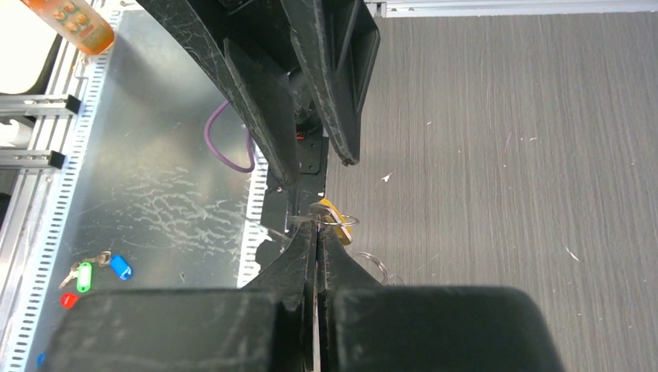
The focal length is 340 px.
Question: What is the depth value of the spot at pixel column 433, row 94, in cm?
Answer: Its depth is about 58.1 cm.

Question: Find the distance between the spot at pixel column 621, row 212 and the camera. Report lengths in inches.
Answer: The depth is 19.5 in.

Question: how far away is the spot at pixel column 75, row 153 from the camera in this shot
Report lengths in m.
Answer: Looks like 0.633 m.

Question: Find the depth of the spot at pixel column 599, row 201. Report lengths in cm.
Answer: I'd say 50.4 cm.

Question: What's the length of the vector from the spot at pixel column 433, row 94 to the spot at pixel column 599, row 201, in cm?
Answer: It comes to 30.2 cm.

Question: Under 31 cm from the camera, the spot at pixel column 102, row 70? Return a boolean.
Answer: false

